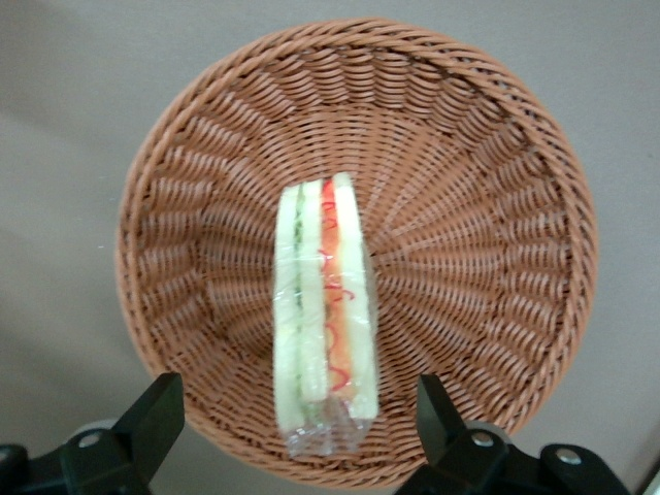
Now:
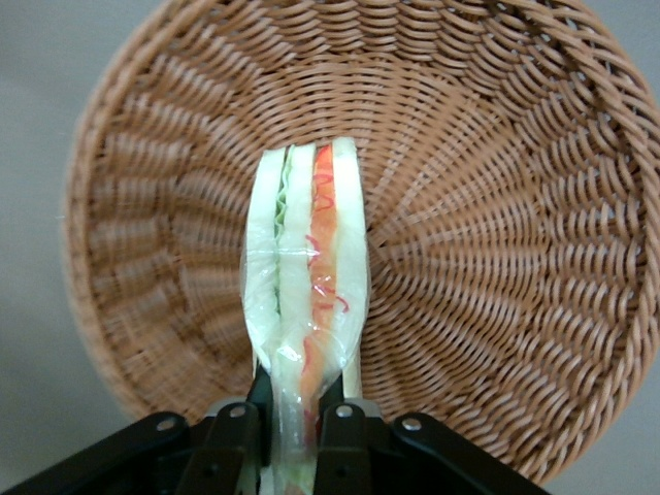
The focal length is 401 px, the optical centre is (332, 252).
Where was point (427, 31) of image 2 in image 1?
[397, 88]
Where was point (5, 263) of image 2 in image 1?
[53, 288]
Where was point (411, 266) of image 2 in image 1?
[397, 270]
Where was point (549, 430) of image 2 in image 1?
[513, 393]
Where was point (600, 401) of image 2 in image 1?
[548, 365]
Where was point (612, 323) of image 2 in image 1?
[553, 304]
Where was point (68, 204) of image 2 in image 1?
[121, 236]
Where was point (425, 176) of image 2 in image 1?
[403, 198]
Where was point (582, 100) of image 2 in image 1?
[515, 137]
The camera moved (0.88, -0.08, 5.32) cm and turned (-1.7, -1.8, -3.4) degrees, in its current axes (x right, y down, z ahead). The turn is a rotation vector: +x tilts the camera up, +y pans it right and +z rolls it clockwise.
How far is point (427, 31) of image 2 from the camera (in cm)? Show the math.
Same point in image 1: (397, 88)
Lens distortion: small
With the camera's turn undone = (397, 88) rotated by (1.7, 1.8, 3.4) degrees = (421, 78)
Parallax in y = 78 - 31 = 47 px
Pixels from centre = 78 - 252 = -174 px
Depth = (focal length * move down - pixels from centre * move ahead) / parallax = (401 * (-0.08) - (-174) * 5.32) / 47 = (-32.08 - (-925.68)) / 47 = 893.6 / 47 = 19.0 cm
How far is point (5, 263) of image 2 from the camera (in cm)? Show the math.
Same point in image 1: (53, 288)
Lens distortion: small
With the camera's turn undone = (53, 288) rotated by (1.7, 1.8, 3.4) degrees = (70, 260)
Parallax in x = 70 - 5 = 65 px
Pixels from centre = 70 - 332 = -262 px
Depth = (focal length * move right - pixels from centre * move ahead) / parallax = (401 * 0.88 - (-262) * 5.32) / 65 = (352.88 - (-1393.84)) / 65 = 1746.72 / 65 = 26.9 cm
